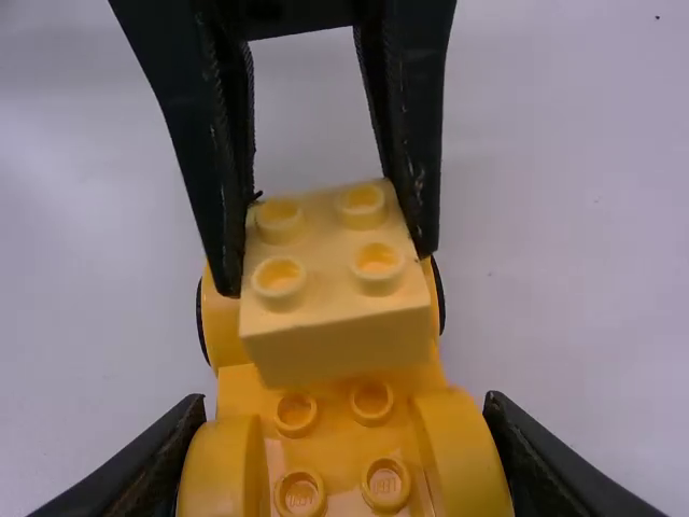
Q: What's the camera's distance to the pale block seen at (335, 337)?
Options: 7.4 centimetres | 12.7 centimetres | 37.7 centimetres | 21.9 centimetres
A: 7.4 centimetres
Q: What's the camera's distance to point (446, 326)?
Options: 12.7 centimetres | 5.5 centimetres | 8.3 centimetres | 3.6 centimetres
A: 12.7 centimetres
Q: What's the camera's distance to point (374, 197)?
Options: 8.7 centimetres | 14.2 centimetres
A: 8.7 centimetres
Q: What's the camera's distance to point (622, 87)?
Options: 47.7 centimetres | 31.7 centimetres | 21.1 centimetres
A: 21.1 centimetres
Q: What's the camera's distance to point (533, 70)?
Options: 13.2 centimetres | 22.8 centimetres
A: 22.8 centimetres
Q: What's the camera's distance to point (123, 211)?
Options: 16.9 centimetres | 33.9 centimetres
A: 16.9 centimetres
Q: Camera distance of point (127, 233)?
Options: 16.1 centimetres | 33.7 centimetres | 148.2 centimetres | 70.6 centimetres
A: 16.1 centimetres
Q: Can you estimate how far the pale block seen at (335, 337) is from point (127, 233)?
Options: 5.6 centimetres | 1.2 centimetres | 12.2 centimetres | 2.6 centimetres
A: 12.2 centimetres
